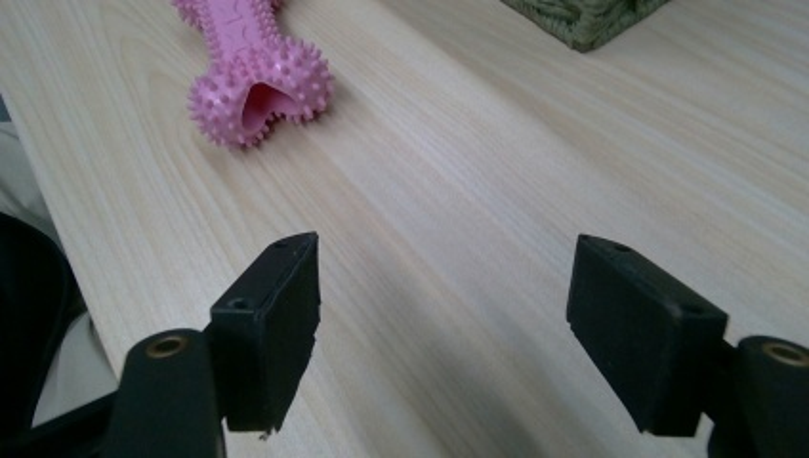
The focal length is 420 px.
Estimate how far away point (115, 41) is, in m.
0.229
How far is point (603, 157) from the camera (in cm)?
15.6
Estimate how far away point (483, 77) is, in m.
0.181
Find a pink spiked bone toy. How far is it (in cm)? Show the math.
Position in the image: (266, 83)
Endpoints: (203, 74), (320, 56)
Apparent span = sqrt((320 - 203)^2 + (74 - 56)^2) = 118 px
Real span ≈ 4.6 cm
Distance = focal length * real span / apparent span = 420 * 4.6 / 118 = 16.4 cm
